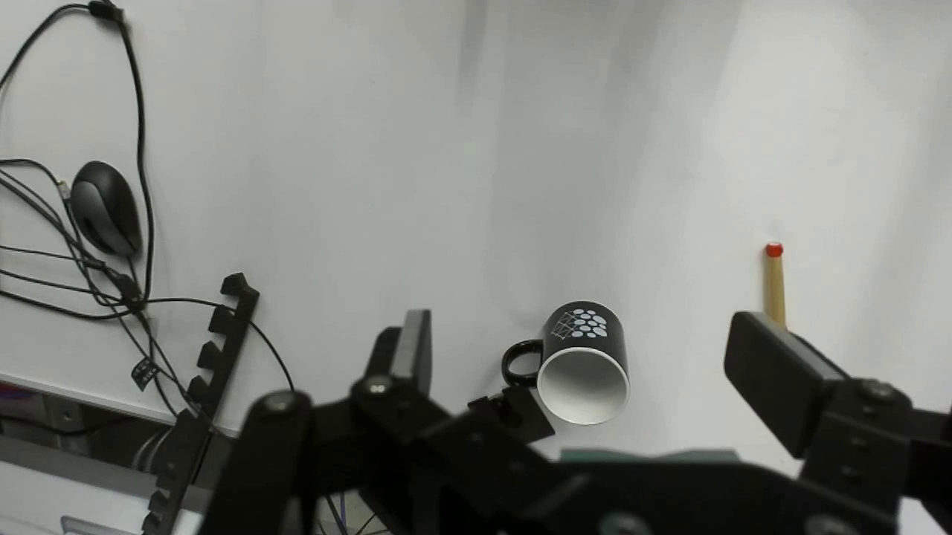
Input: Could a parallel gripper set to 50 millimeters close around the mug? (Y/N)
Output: N.
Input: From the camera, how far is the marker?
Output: 525 millimeters.
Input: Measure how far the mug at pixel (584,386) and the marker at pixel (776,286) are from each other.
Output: 209 millimeters.
